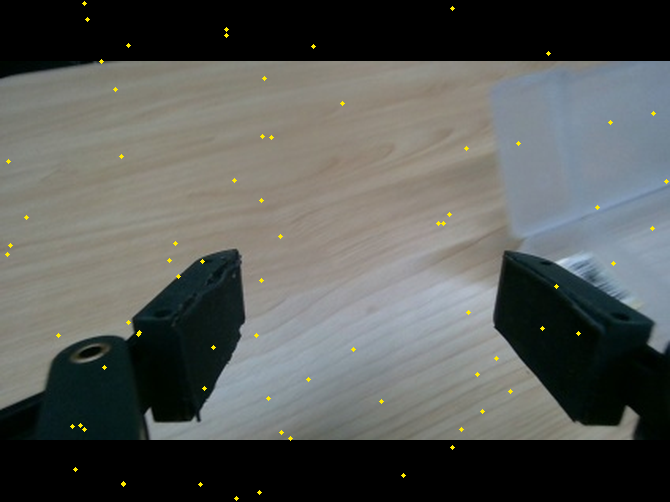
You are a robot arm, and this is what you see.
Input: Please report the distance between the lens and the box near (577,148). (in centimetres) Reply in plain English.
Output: Approximately 17.0 centimeters.
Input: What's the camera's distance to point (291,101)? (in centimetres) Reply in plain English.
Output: The camera is 28.2 centimeters from point (291,101).
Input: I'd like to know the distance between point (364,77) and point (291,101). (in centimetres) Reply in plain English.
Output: 7.5 centimeters or so.
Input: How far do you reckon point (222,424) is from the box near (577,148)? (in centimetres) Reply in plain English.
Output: Around 20.7 centimeters, point to point.
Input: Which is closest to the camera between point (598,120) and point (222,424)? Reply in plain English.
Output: Point (222,424).
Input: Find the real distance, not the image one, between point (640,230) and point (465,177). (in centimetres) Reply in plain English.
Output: I get 9.8 centimeters.
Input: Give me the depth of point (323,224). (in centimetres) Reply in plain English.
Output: I'd say 19.5 centimeters.
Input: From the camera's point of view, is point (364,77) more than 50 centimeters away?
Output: No.
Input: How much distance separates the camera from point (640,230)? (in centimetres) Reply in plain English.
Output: It's about 18.9 centimeters away.
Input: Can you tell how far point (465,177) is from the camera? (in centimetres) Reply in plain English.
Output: Roughly 22.1 centimeters.
